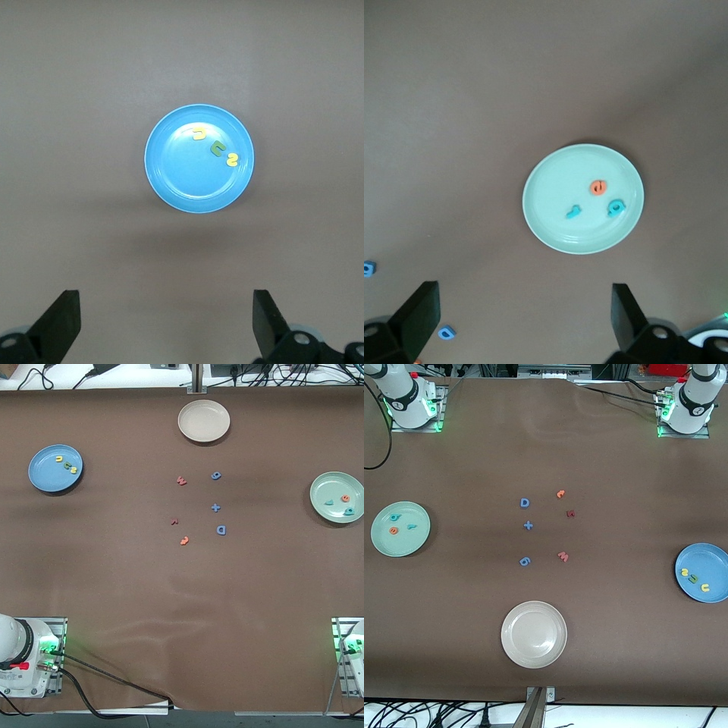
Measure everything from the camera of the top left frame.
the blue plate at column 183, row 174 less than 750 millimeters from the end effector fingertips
yes
